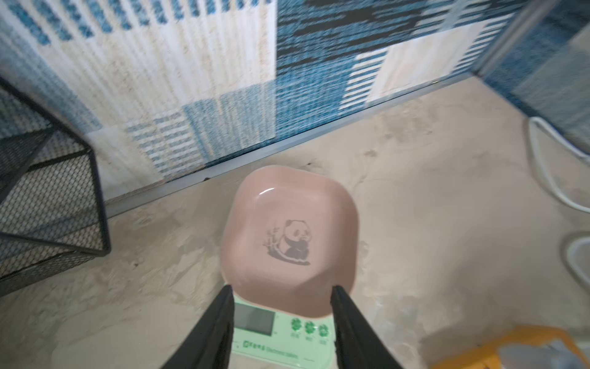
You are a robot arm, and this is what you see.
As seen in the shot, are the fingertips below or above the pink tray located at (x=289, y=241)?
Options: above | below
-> below
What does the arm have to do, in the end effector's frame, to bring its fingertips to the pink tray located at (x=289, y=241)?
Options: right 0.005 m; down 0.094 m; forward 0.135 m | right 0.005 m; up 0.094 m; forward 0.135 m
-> right 0.005 m; down 0.094 m; forward 0.135 m
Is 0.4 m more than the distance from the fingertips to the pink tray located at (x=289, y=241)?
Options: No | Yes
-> Yes
